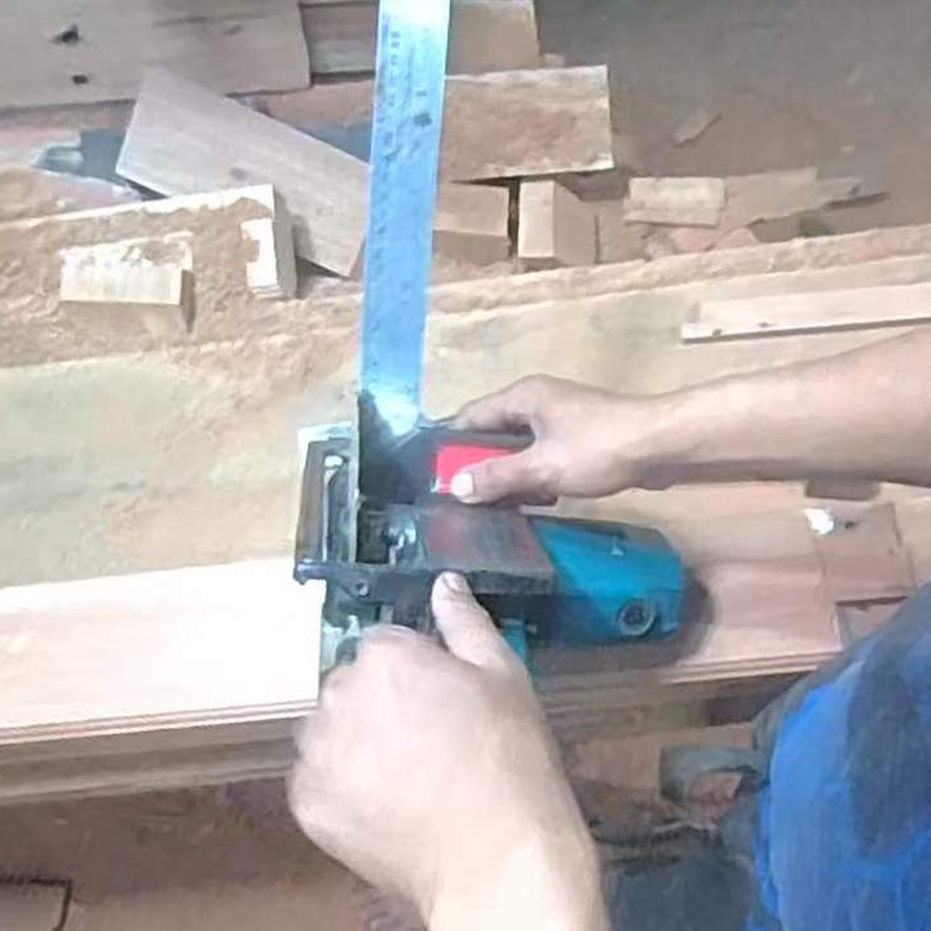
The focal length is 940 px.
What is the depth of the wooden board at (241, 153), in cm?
93.3
